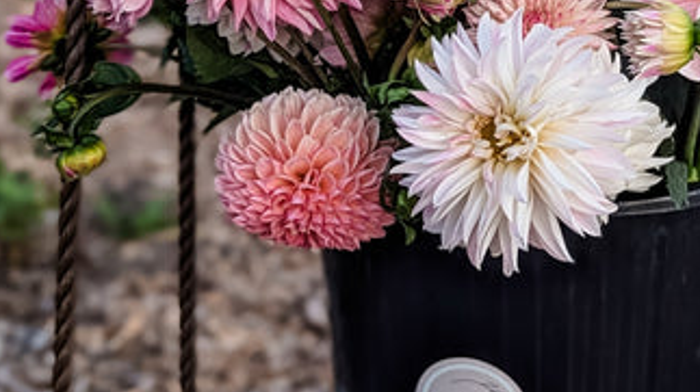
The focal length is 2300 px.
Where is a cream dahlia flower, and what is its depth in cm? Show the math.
Location: (523, 139)
Endpoints: (395, 161), (659, 118)
Apparent size = √((659 - 395)² + (161 - 118)²) = 267 px
Real size ≈ 12.3 cm
Depth = focal length × real size / apparent size = 2300 × 12.3 / 267 = 106.0 cm
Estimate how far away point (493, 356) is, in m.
1.169
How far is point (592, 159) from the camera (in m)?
1.049
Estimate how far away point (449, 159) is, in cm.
105.3
